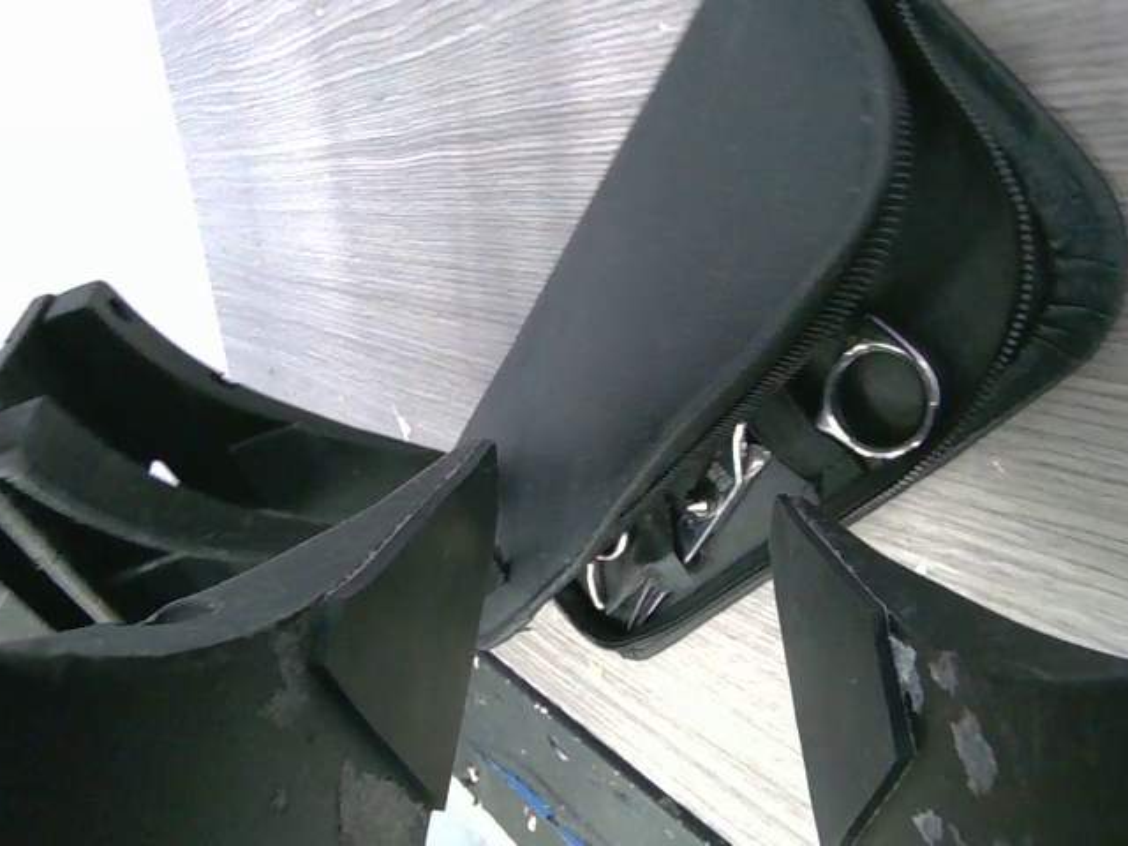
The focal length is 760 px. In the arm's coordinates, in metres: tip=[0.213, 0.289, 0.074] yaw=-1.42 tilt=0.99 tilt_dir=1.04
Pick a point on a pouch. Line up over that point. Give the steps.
Pouch: pixel (839, 277)
Going straight down, the gripper lands at: (791, 452)
Offset right in the picture ≈ 0.021 m
Offset up in the picture ≈ 0.045 m
Picture right, in the arm's axes = (cos(yaw), sin(yaw)) = (cos(-1.42), sin(-1.42)) = (0.150, -0.989)
Picture up, in the arm's axes = (-sin(yaw), cos(yaw)) = (0.989, 0.150)
Move = offset right · picture right + offset up · picture up = 0.021 · (0.150, -0.989) + 0.045 · (0.989, 0.150) = (0.048, -0.014) m
Target = tip + move = (0.213, 0.289) + (0.048, -0.014) = (0.261, 0.275) m
Length of the move = √(0.048² + (-0.014)²) = 0.050 m
Lined up before moving (within 0.02 m)? 0.050 ≥ 0.02, so no
